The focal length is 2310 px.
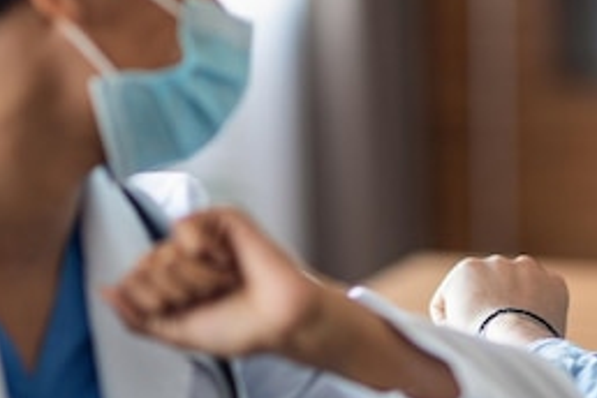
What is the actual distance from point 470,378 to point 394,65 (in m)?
3.96

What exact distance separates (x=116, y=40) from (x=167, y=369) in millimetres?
212

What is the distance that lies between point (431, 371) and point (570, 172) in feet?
13.3

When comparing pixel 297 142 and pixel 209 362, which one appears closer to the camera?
pixel 209 362

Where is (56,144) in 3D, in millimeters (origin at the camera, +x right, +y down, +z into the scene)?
(-144, -32, 1385)

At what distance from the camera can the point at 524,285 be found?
5.66ft

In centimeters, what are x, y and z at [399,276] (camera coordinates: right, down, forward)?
(15, 11, 335)

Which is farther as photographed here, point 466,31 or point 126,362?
point 466,31

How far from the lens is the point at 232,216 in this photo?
4.37ft

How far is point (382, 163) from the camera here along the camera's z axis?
527 centimetres

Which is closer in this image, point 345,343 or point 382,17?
point 345,343

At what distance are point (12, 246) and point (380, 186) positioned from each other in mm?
3859

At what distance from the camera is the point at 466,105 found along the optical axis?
5.52 metres

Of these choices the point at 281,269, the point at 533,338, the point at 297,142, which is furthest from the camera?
the point at 297,142

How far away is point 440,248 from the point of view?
5.57 metres

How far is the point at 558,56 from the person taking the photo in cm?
569

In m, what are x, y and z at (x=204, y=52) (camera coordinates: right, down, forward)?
(-0.06, -0.09, 1.40)

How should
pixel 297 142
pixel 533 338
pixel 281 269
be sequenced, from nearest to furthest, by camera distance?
pixel 281 269 < pixel 533 338 < pixel 297 142

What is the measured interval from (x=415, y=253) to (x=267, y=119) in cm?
77

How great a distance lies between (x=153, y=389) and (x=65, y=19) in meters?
0.24

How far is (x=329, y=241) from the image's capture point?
205 inches

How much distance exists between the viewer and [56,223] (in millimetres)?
1438

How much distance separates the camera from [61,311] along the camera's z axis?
1.45 meters
